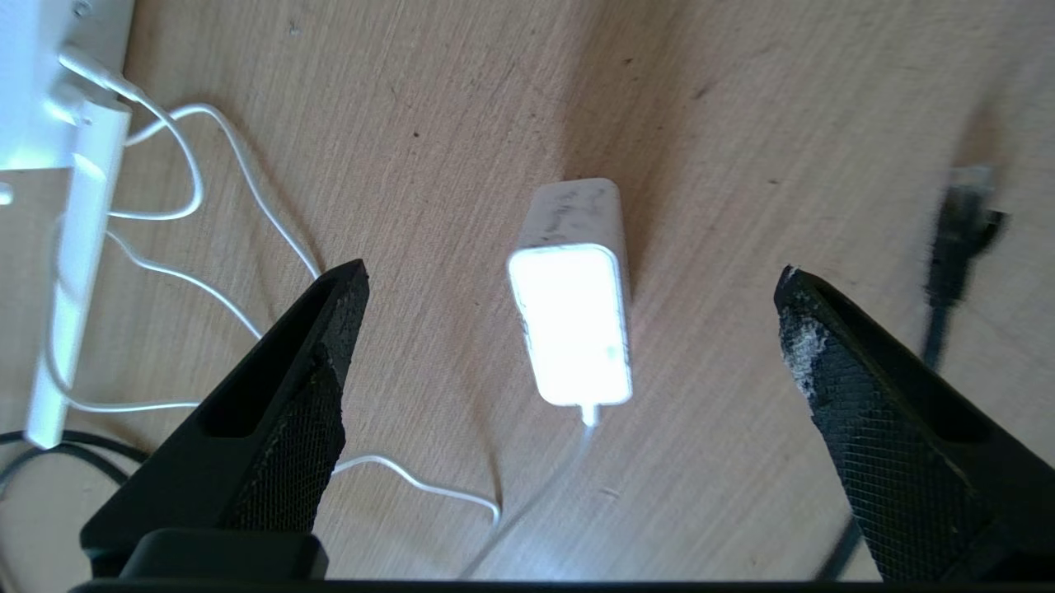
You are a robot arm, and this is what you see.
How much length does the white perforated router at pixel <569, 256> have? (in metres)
about 0.073m
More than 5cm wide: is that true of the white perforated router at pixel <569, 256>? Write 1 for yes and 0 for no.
0
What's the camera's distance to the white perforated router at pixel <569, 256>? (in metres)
about 0.137m
